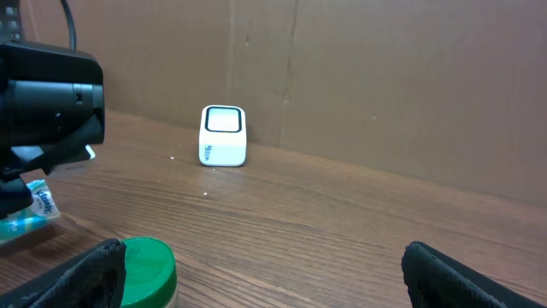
1. Lateral offset, tool tip to the green packet at [37, 215]?
Left: 25.0cm.
2. In the direction the gripper is pointing, how far off is the green packet at [37, 215]?
Approx. 16.5cm.
